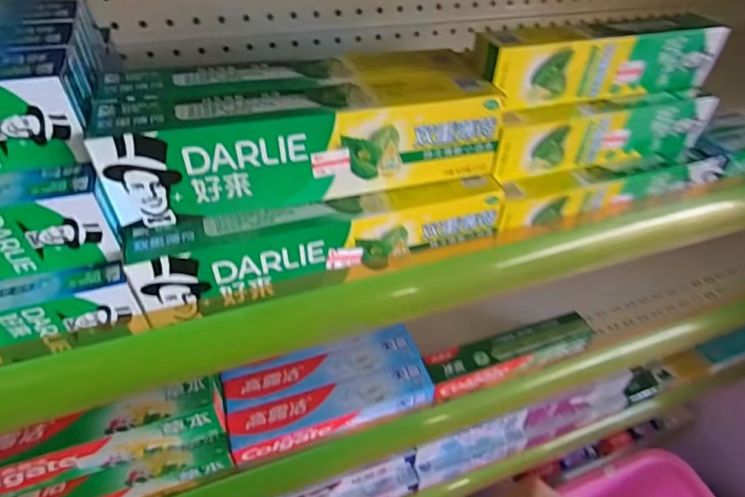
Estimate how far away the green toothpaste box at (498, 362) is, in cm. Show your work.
Edge pixels: (431, 379), (594, 331)
Real span: about 19.6 cm
Apparent span = sqrt((594 - 431)^2 + (379 - 331)^2) = 170 px
Focal length: about 470 px
Distance = focal length * real span / apparent span = 470 * 19.6 / 170 = 54.2 cm
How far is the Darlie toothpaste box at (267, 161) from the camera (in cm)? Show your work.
Edge pixels: (96, 177), (502, 111)
Real span: about 25.6 cm
Apparent span = sqrt((502 - 96)^2 + (177 - 111)^2) = 411 px
Distance = focal length * real span / apparent span = 470 * 25.6 / 411 = 29.3 cm
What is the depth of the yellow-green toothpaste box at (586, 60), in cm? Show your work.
Edge pixels: (475, 64), (730, 34)
Real span: about 18.8 cm
Apparent span = sqrt((730 - 475)^2 + (64 - 34)^2) = 257 px
Distance = focal length * real span / apparent span = 470 * 18.8 / 257 = 34.4 cm
